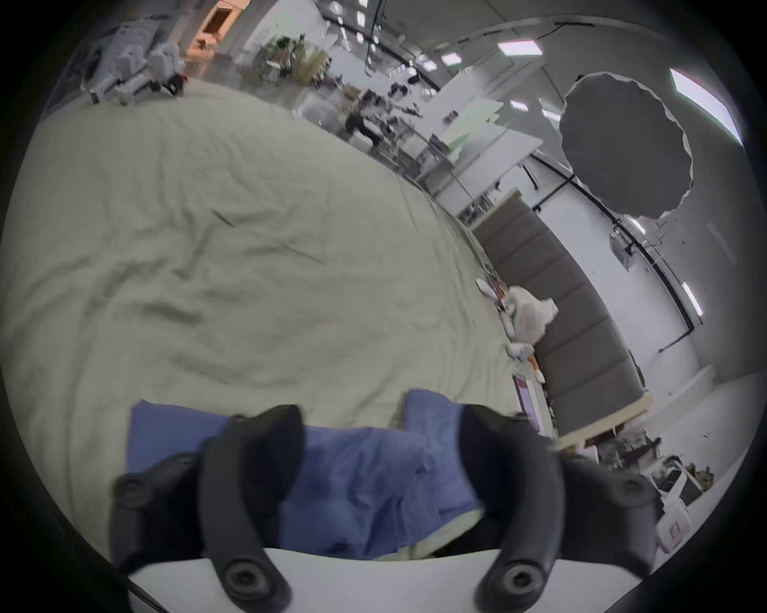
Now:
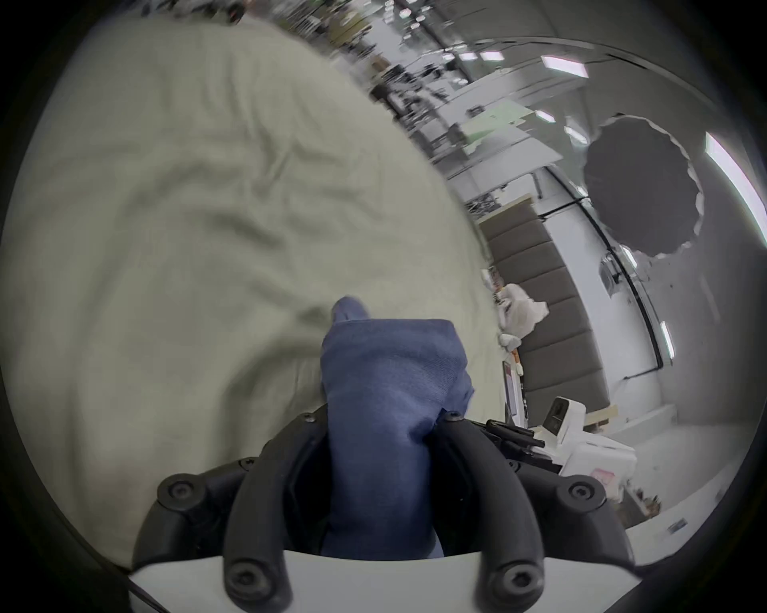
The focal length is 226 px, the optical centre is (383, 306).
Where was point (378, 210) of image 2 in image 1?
[320, 253]
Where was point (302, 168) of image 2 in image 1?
[226, 236]
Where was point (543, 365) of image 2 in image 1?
[566, 366]
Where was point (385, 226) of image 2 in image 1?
[328, 268]
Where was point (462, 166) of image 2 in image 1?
[451, 175]
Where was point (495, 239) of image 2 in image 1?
[490, 242]
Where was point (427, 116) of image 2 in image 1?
[406, 134]
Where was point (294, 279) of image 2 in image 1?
[214, 349]
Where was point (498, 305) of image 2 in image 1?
[503, 314]
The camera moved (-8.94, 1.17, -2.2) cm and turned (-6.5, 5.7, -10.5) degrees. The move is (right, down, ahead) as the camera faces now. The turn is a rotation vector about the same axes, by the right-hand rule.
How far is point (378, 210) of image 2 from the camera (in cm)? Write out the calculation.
Match in image 1: (320, 253)
Lens distortion: small
Corrected for the turn = (320, 253) rotated by (6.5, -5.7, 10.5) degrees = (306, 209)
Disparity in x = 306 - 378 = -72 px
Pixels from centre = 306 - 383 = -77 px
Depth = (focal length · move right - pixels from centre · move ahead) / disparity = (226 · (-8.94) - (-77) · (-2.2)) / (-72) = (-2020.44 - 169.4) / (-72) = -2189.84 / (-72) = 30.4 cm
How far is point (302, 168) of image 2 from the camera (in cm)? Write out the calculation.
Match in image 1: (226, 236)
Lens distortion: too large to triangulate
Depth ≈ 19.7 cm
